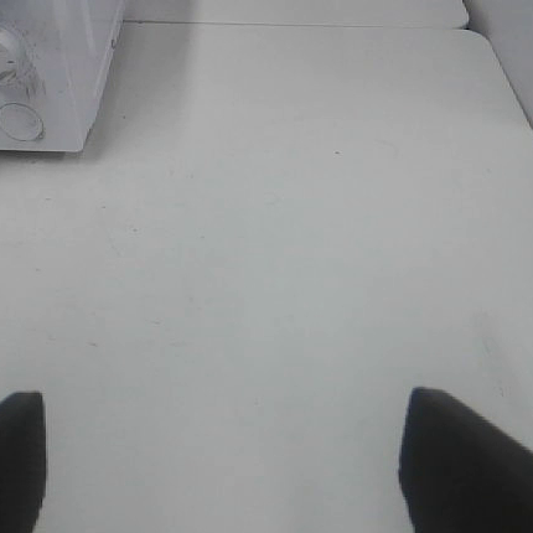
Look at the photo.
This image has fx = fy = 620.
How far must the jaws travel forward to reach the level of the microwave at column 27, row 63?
It's 384 mm.
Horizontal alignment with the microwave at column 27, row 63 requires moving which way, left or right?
Left for the microwave at column 27, row 63.
